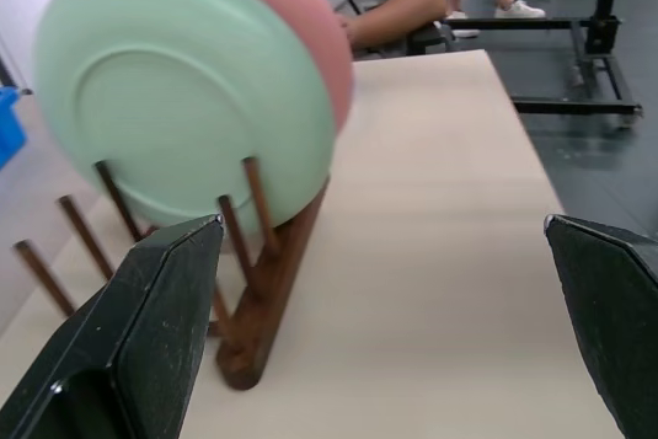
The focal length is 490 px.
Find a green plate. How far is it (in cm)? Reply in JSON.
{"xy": [172, 78], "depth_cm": 27.1}
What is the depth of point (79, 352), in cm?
6.0
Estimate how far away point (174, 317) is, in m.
0.075
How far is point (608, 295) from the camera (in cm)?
8.1
